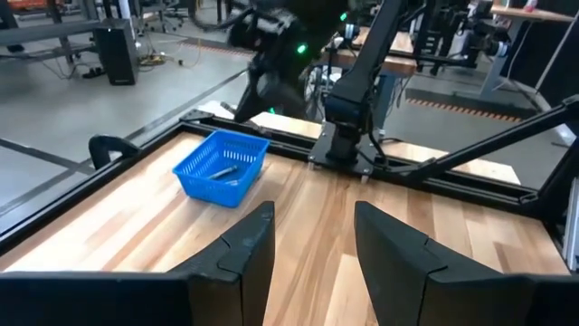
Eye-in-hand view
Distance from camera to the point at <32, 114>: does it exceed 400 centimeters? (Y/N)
N
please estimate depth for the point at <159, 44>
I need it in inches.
Depth: 170.9 inches.
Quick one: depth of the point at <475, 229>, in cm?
The point at <475, 229> sits about 47.6 centimeters away.
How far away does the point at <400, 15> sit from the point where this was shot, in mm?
The depth is 503 millimeters.
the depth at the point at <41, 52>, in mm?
Maybe 3314 millimeters.
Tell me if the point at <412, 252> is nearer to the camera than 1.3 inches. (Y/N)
N
